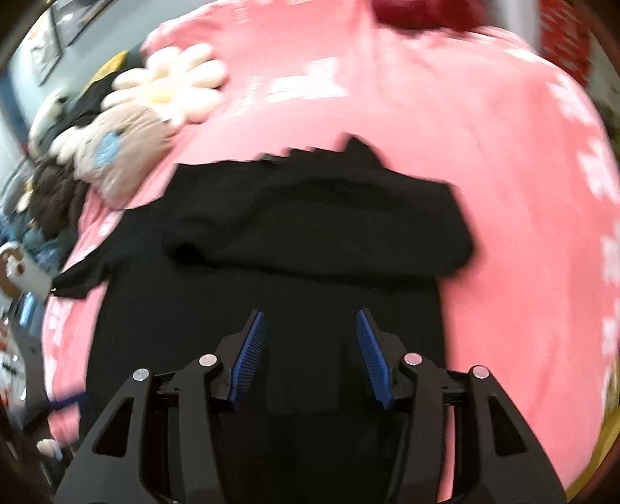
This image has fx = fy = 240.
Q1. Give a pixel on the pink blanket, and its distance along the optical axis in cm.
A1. x=503, y=232, 21 cm

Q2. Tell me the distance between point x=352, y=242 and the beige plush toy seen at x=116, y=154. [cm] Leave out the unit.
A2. 61

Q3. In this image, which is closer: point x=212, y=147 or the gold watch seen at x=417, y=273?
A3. not in frame

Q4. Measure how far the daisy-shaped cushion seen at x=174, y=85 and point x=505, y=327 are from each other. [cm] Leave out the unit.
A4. 108

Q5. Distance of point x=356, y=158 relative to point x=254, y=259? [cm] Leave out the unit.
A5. 15

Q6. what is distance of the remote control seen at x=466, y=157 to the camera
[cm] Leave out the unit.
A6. no remote control in this image

